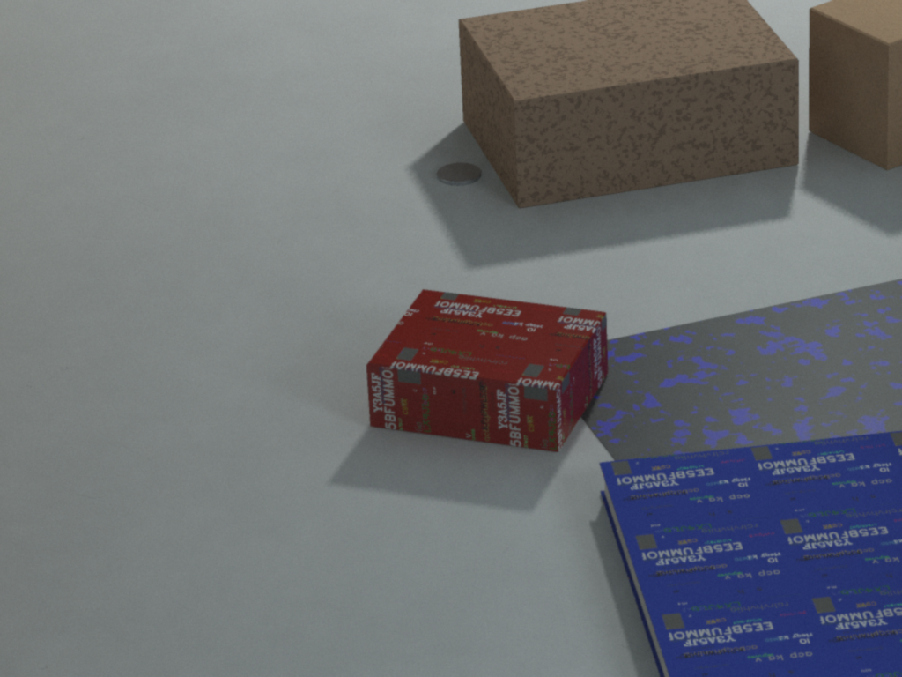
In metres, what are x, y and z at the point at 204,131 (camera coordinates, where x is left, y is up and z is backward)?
(0.120, 0.100, -1.767)

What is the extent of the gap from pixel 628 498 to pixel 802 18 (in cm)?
50.3

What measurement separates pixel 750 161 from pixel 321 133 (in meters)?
0.212

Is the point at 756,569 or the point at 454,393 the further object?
the point at 454,393

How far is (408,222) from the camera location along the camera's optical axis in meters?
1.671

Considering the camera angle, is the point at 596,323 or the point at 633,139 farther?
the point at 633,139

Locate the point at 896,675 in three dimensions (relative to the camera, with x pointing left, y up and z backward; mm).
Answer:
(-160, -121, -1303)

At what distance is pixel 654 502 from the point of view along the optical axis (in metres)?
1.416

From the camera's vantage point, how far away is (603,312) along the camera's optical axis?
1520 mm

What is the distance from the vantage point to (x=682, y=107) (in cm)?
167.4

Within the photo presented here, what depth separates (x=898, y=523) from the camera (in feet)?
4.573

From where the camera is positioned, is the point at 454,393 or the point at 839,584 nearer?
the point at 839,584

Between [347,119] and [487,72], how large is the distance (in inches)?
4.10

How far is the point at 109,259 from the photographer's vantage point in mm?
1651

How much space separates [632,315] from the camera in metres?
1.582

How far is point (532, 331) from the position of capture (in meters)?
1.509

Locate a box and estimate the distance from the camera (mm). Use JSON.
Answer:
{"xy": [488, 370], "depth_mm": 1480}

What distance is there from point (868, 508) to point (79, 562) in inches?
12.13
